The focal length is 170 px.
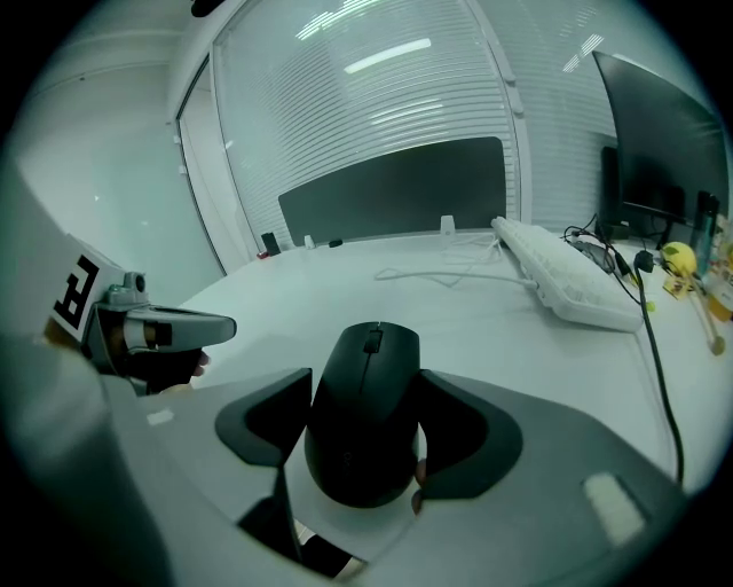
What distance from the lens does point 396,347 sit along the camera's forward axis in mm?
109

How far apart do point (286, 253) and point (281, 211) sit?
0.199m

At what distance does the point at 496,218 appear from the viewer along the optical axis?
14.79 inches

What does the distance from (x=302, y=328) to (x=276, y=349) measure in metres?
0.046

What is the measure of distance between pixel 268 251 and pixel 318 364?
785 mm

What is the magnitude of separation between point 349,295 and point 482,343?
0.666ft

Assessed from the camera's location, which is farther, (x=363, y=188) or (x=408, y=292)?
(x=363, y=188)

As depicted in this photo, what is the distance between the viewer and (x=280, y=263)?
0.615 m

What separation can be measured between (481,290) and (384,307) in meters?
0.136

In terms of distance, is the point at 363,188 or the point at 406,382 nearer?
the point at 406,382

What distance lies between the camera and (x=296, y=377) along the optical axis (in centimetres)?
9.0

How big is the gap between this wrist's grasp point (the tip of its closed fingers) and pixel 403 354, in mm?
31

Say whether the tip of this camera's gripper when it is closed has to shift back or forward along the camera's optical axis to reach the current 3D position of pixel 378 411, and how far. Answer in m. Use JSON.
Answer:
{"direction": "back", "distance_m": 0.024}

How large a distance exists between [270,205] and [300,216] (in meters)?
0.223

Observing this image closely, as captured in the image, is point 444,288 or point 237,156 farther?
point 237,156

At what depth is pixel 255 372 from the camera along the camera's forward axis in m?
0.173

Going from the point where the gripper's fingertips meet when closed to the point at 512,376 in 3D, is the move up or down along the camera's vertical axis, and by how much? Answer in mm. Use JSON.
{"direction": "down", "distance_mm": 20}

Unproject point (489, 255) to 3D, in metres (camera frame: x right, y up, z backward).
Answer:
(0.237, 0.060, -0.295)

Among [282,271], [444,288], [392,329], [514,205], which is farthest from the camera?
[282,271]

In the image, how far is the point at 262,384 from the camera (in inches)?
2.89

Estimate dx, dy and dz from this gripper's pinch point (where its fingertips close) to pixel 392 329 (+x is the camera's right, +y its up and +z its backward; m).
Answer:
(0.024, 0.022, -0.013)

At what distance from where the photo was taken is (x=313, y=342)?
0.666 feet

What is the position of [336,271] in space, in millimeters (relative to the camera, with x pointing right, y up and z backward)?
(-75, 35, -398)

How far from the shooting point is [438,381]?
85 mm

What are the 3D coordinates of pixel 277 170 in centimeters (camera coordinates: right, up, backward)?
(-37.9, 48.6, -59.7)

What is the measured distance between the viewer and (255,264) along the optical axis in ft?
2.383

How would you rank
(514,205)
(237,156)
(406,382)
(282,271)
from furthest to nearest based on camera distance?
(237,156), (282,271), (514,205), (406,382)
